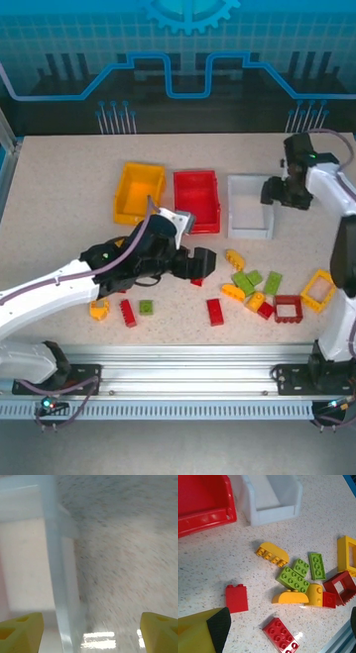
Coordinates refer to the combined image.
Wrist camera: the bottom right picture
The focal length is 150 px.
How far does the arm still need to advance before the fingertips are even with the flat red studded plastic brick at (280, 634)? [cm]

9.9 centimetres

Depth of the red plastic bin at (194, 505) from the viewer? [cm]

26.4 centimetres

Relative to my fingertips, how far to the side is the red plastic bin at (194, 505)? [cm]

left 17.6 centimetres

Measure the sideways offset of the flat red studded plastic brick at (280, 634) from the jaws. [cm]

left 1.7 centimetres

